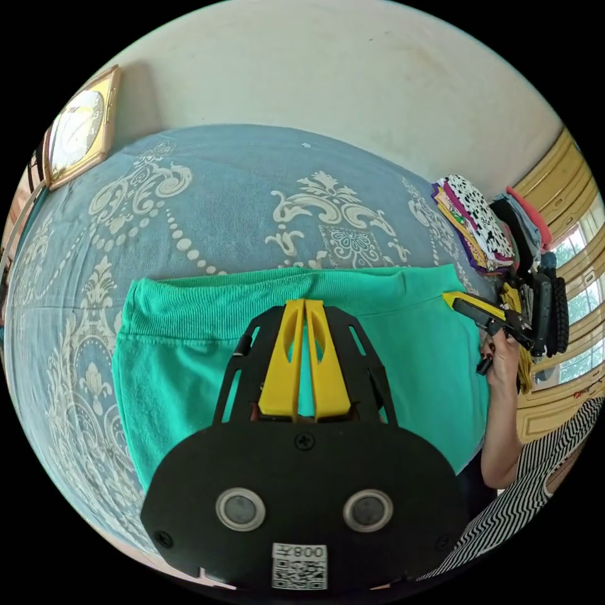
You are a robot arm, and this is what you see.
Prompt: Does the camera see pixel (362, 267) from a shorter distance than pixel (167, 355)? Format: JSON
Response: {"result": false}

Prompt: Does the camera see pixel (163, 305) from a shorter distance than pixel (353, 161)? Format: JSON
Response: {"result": true}

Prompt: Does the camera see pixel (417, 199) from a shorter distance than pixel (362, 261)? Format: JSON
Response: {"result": false}

